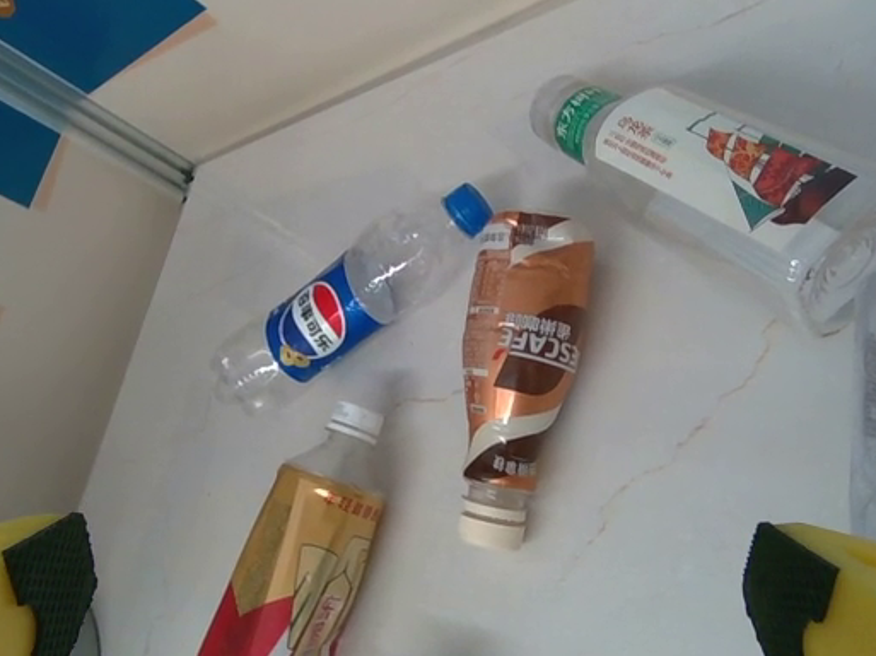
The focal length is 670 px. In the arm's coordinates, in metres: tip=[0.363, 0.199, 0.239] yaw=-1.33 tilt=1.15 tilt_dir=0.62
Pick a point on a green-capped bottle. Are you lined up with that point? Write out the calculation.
Green-capped bottle: at (712, 158)
Spot straight below the gripper: (808, 652)
Offset right in the image: about 0.027 m (measured in the arm's xy plane; from this camera angle, the point appears left of the landing spot)
Offset up in the image: about 0.176 m
Image right, in the arm's axes = (cos(yaw), sin(yaw)) = (cos(-1.33), sin(-1.33)) = (0.238, -0.971)
Image up, in the arm's axes = (-sin(yaw), cos(yaw)) = (0.971, 0.238)
Move = offset right * image right + offset up * image up = 0.027 * (0.238, -0.971) + 0.176 * (0.971, 0.238) = (0.177, 0.016) m
Goal = tip + move = (0.363, 0.199) + (0.177, 0.016) = (0.540, 0.215) m
Distance to move = sqrt(0.177^2 + 0.016^2) = 0.178 m
Lined up (within 0.02 m)? 0.178 >= 0.02, so no
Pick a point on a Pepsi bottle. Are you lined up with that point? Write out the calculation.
Pepsi bottle: at (328, 311)
Spot straight below the gripper: (808, 652)
Offset right in the image: about -0.214 m
Offset up in the image: about 0.200 m
Image right, in the arm's axes = (cos(yaw), sin(yaw)) = (cos(-1.33), sin(-1.33)) = (0.238, -0.971)
Image up, in the arm's axes = (-sin(yaw), cos(yaw)) = (0.971, 0.238)
Move = offset right * image right + offset up * image up = -0.214 * (0.238, -0.971) + 0.200 * (0.971, 0.238) = (0.143, 0.255) m
Goal = tip + move = (0.363, 0.199) + (0.143, 0.255) = (0.506, 0.454) m
Distance to move = sqrt(0.143^2 + 0.255^2) = 0.292 m
Lined up (within 0.02 m)? 0.292 >= 0.02, so no
